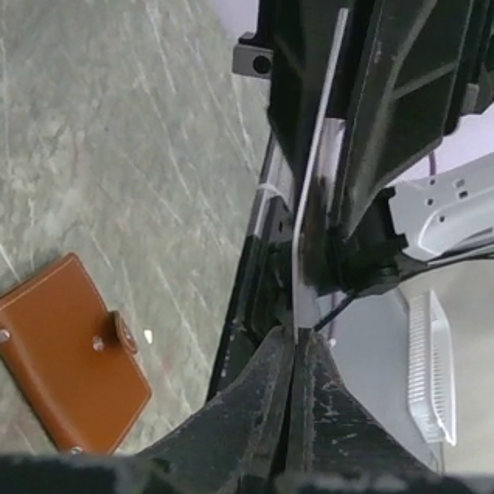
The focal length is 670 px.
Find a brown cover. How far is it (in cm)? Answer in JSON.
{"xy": [66, 345], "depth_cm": 36.9}
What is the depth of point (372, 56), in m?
0.153
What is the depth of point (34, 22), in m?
0.446
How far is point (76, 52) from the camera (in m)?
0.480
